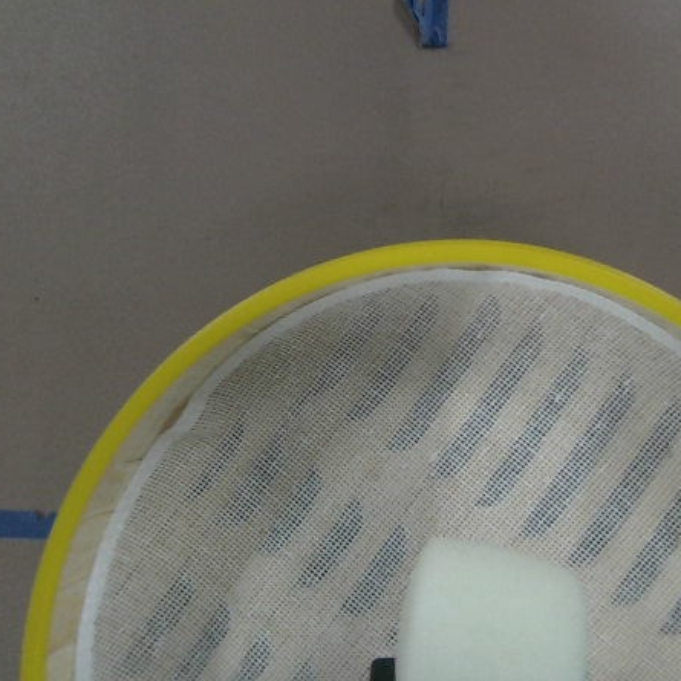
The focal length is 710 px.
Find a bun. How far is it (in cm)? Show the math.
Pixel: (495, 614)
Endpoints: (403, 609), (585, 609)
Size in pixels = 585 − 403 = 182 px
True size ≈ 3.2 cm
Distance from the camera = focal length × true size ÷ size in pixels = 710 × 3.2 ÷ 182 = 12.5 cm
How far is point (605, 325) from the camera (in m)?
0.204
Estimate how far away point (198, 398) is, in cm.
20.8
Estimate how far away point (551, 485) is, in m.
0.210
